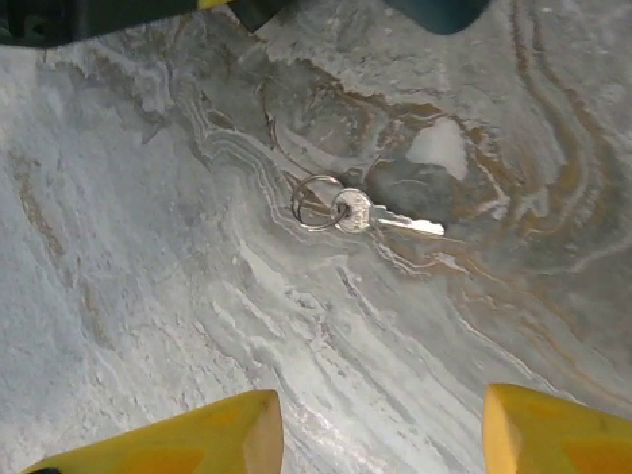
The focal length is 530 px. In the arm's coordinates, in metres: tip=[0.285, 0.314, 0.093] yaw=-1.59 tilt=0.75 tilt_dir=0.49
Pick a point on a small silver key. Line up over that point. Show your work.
Small silver key: at (389, 218)
Where the gripper would land: (482, 369)
Offset right in the picture ≈ -0.029 m
Offset up in the picture ≈ 0.048 m
Picture right, in the arm's axes = (cos(yaw), sin(yaw)) = (cos(-1.59), sin(-1.59)) = (-0.019, -1.000)
Picture up, in the arm's axes = (-sin(yaw), cos(yaw)) = (1.000, -0.019)
Move = offset right × picture right + offset up × picture up = -0.029 × (-0.019, -1.000) + 0.048 × (1.000, -0.019) = (0.049, 0.028) m
Target = tip + move = (0.285, 0.314) + (0.049, 0.028) = (0.334, 0.342) m
Distance to move = √(0.049² + 0.028²) = 0.056 m
Lined up before moving (within 0.02 m)? 0.056 ≥ 0.02, so no
